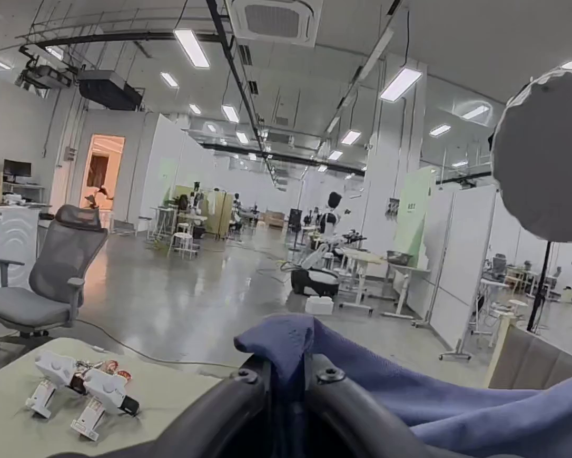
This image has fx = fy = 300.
### depth of point (286, 36)
(Unit: m)
approx. 3.12 metres

### Which one is less deep in the scene, point (39, 291) or point (372, 83)?
point (39, 291)

### Could you estimate how far point (339, 66) is from the camera in m?
approx. 6.32 metres

